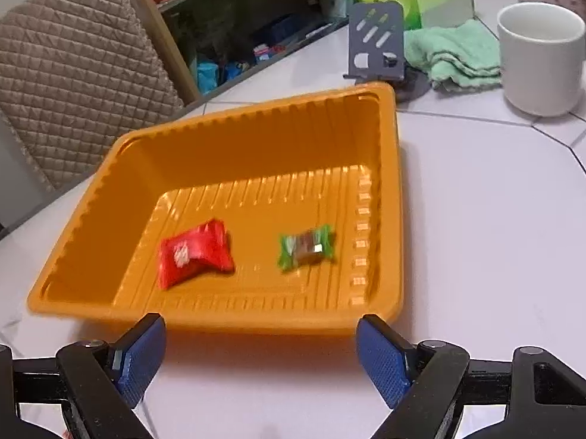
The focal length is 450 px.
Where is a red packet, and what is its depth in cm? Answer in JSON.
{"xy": [201, 248], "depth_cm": 34.9}
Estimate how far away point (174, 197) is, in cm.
44.9
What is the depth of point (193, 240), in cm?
35.4
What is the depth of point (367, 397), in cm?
25.0
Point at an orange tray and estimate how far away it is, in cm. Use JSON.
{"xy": [293, 165], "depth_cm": 40.2}
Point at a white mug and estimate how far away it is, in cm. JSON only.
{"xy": [525, 50], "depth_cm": 30.4}
